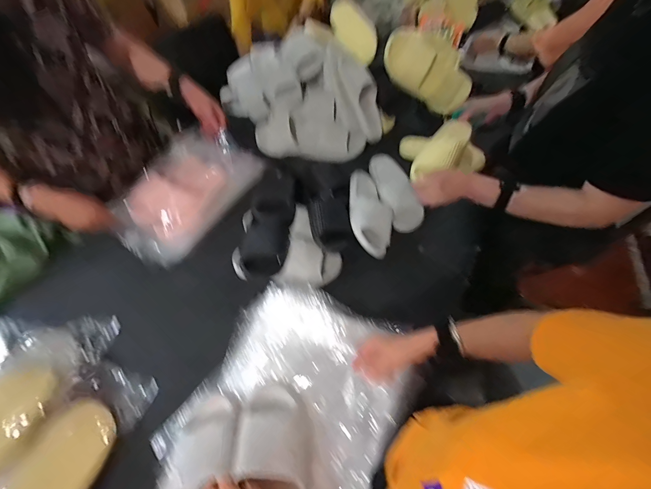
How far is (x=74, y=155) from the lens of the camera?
0.736 m

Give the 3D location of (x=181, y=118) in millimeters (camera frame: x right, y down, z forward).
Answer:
(-651, -569, 1304)

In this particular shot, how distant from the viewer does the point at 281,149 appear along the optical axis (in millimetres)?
962

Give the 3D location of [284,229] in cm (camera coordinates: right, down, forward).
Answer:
(-10.3, -3.6, 71.6)

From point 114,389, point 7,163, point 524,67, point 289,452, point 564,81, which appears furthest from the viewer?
point 524,67

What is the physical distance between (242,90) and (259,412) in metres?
1.039

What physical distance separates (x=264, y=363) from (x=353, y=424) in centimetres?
19.1

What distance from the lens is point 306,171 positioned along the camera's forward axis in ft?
2.701

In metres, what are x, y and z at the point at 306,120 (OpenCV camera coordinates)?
(-0.062, -0.407, 0.946)

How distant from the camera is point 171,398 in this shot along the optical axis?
1.935 ft

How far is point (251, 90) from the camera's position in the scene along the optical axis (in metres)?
1.018

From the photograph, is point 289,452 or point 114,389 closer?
point 289,452

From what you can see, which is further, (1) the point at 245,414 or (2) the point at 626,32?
(2) the point at 626,32

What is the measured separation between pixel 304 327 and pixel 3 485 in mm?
526

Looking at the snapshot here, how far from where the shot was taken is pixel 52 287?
71.2 centimetres

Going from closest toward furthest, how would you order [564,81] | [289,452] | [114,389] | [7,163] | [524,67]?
[289,452] < [564,81] < [114,389] < [7,163] < [524,67]

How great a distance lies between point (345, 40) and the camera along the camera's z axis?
1063 mm

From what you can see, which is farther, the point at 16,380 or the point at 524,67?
the point at 524,67

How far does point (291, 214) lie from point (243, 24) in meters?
1.182

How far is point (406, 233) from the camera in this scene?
0.745m

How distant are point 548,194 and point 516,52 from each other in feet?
3.792

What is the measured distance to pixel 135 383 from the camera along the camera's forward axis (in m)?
0.598

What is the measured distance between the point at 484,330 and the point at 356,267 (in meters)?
0.345
